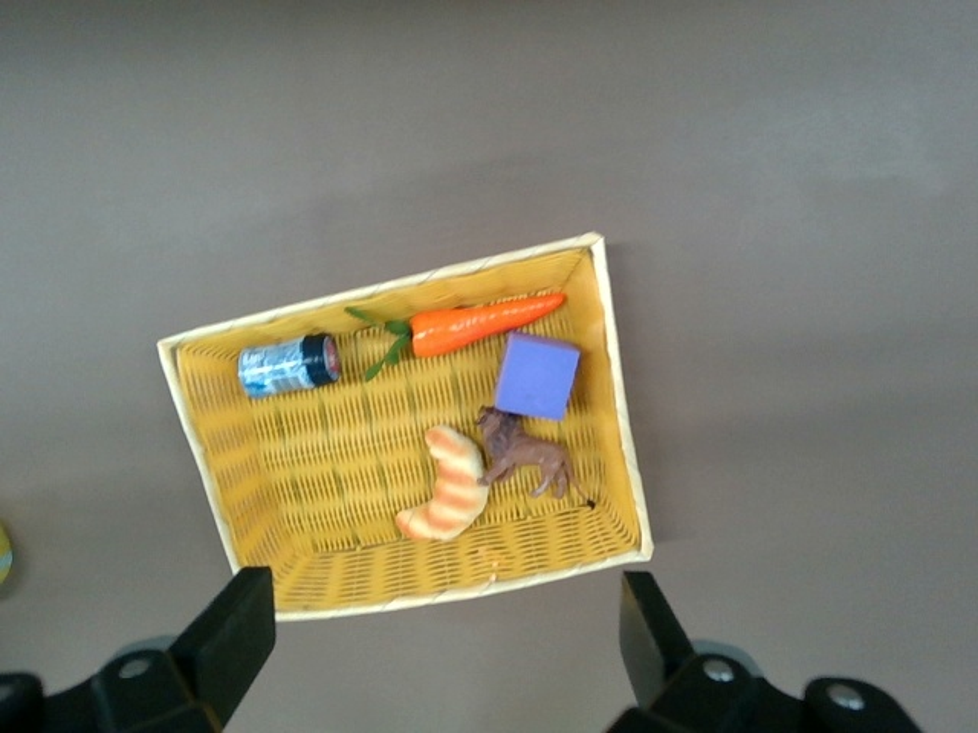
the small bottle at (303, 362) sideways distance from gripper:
left: 15.2cm
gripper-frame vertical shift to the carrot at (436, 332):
up: 5.0cm
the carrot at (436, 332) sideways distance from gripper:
left: 3.5cm
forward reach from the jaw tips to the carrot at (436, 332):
36.5cm
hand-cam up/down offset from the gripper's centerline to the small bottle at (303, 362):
up: 2.4cm
